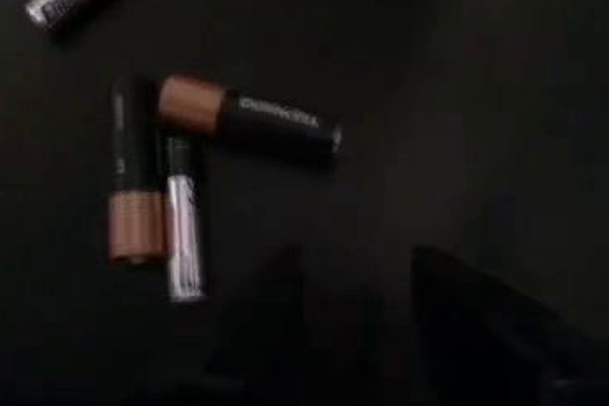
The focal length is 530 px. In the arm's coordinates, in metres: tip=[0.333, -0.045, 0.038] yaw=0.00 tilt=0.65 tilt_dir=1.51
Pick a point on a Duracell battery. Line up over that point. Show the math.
Duracell battery: pixel (251, 122)
Spot straight below the gripper: (342, 285)
Error right in the picture ≈ -0.024 m
Error up in the picture ≈ 0.041 m
Picture right, in the arm's axes = (cos(yaw), sin(yaw)) = (cos(0.00), sin(0.00)) = (1.000, 0.000)
Picture up, in the arm's axes = (-sin(yaw), cos(yaw)) = (0.000, 1.000)
Move = error right × picture right + error up × picture up = -0.024 × (1.000, 0.000) + 0.041 × (0.000, 1.000) = (-0.024, 0.041) m
Goal = tip + move = (0.333, -0.045) + (-0.024, 0.041) = (0.309, -0.004) m
Length of the move = √((-0.024)² + 0.041²) = 0.048 m
Already lined up (within 0.02 m)? 0.048 ≥ 0.02, so no
